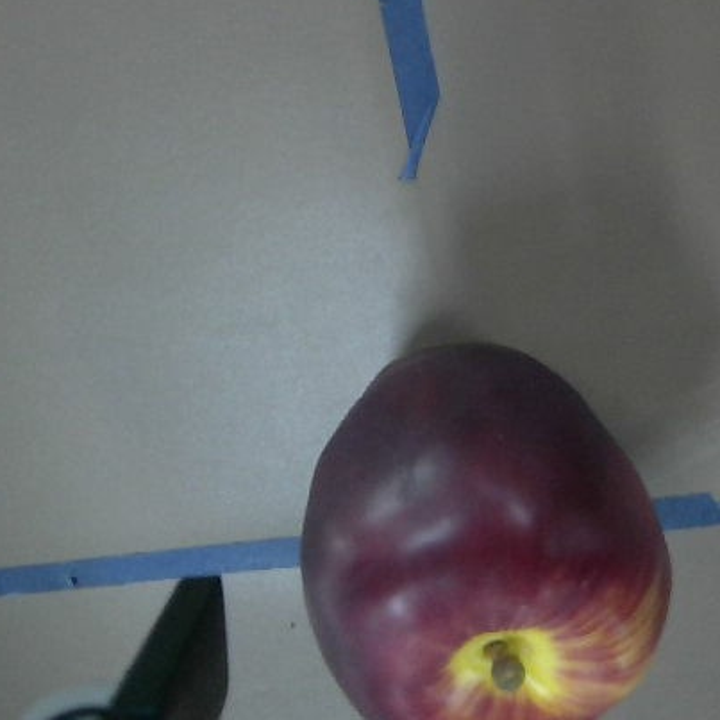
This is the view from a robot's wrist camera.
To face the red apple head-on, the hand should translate 0.1 inches to the right and 0.3 inches up.
